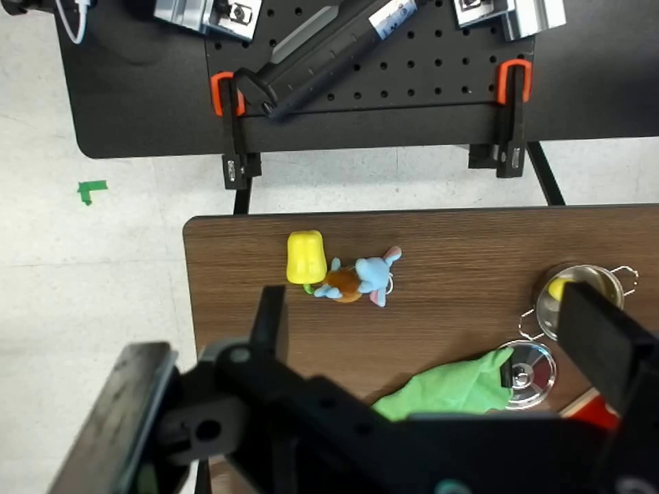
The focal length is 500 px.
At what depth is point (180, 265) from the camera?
52.17 inches

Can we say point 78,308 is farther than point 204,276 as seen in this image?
Yes

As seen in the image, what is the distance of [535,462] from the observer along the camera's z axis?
0.274 feet

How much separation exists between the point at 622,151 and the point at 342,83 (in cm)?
98.4

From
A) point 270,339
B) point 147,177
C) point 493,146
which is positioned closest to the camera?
point 270,339

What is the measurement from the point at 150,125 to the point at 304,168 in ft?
2.288

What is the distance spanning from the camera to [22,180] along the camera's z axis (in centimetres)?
126.3

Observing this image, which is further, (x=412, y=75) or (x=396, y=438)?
(x=412, y=75)

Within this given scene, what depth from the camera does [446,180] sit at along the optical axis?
1.199 m

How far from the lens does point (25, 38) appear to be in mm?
1163

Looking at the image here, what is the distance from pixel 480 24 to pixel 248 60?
22.0 centimetres

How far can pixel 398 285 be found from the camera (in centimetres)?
59.3

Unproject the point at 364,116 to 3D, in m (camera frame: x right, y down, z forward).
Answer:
(0.035, -0.128, 0.497)

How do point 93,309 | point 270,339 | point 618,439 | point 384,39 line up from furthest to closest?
point 93,309 → point 384,39 → point 270,339 → point 618,439

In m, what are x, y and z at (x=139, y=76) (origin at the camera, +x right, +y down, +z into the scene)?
(-0.189, -0.170, 0.508)

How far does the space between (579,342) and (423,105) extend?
0.381m

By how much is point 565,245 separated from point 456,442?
1.791 feet

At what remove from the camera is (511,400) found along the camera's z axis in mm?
620

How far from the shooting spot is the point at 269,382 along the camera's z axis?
10.2cm

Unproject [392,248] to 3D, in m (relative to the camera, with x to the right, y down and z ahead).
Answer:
(0.072, 0.001, 0.577)

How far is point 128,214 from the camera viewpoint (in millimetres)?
1286

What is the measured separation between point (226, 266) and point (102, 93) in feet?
0.734

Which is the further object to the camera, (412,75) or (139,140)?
(139,140)
